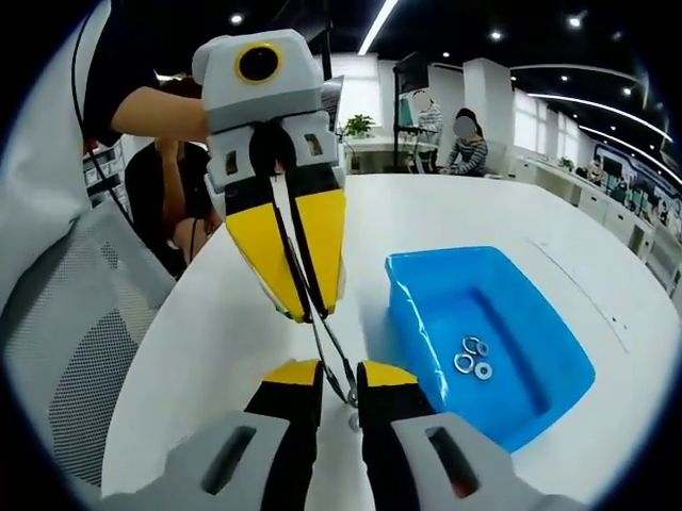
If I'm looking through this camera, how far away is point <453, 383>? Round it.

It's roughly 13 cm from the lens.

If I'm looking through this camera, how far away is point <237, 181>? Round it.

It's roughly 9 cm from the lens.

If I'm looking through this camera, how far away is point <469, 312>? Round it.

It's roughly 19 cm from the lens.

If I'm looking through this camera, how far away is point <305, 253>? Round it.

It's roughly 8 cm from the lens.

